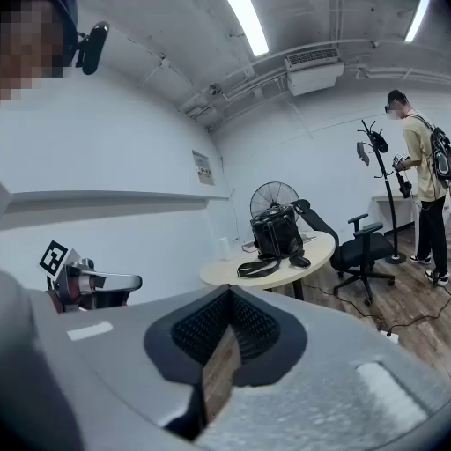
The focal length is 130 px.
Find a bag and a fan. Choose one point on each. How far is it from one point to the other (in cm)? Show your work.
Bag: pixel (276, 231), depth ≈ 64.2 cm
Fan: pixel (269, 195), depth ≈ 199.3 cm
Difference in the image plane ≈ 58.3 cm
Depth difference = 199.3 − 64.2 = 135.1 cm
Distance = √(difference in the image plane² + depth difference²) = √(58.3² + 135.1²) = 147.1 cm
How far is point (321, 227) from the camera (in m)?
1.111
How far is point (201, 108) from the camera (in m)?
1.897
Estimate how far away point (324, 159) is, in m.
1.848
